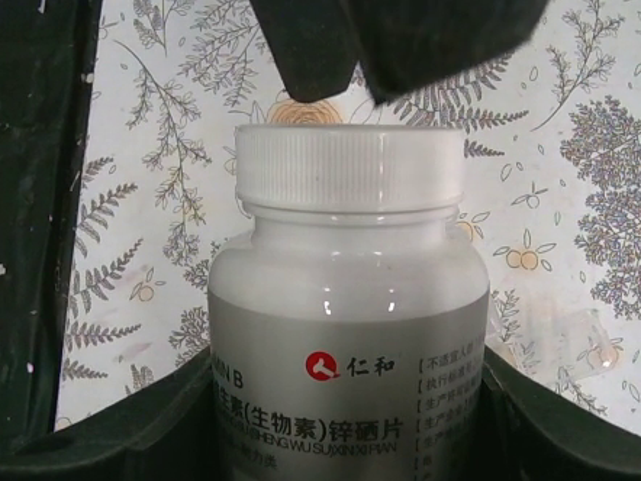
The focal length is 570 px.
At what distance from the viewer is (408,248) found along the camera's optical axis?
8.5 cm

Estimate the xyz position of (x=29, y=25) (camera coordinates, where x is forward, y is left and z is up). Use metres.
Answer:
(0.323, 0.158, 0.117)

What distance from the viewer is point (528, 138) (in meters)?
0.30

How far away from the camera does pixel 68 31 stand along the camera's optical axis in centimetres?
32.2

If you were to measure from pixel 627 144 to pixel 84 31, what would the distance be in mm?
300

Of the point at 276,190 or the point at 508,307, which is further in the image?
the point at 508,307

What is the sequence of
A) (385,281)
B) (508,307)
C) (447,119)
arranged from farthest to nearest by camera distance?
(447,119) → (508,307) → (385,281)

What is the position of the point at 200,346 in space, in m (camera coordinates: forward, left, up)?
(0.279, 0.058, -0.052)

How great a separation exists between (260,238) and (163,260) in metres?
0.21

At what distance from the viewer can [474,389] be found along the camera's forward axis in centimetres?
9.6

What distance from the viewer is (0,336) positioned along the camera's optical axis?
285 millimetres

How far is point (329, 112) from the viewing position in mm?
305

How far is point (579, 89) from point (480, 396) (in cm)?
25.5

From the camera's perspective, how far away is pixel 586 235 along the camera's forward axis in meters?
0.29

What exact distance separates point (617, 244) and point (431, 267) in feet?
0.79

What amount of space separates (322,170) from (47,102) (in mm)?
280

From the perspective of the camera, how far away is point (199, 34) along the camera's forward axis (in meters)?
0.32

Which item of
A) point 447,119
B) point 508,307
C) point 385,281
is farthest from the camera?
point 447,119

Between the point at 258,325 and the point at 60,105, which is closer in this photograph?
the point at 258,325

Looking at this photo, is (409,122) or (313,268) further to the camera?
(409,122)

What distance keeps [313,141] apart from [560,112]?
0.26 metres

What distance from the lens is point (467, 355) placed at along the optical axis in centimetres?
9.0

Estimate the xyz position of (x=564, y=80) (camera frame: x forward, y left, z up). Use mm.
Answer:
(306, -133, 87)
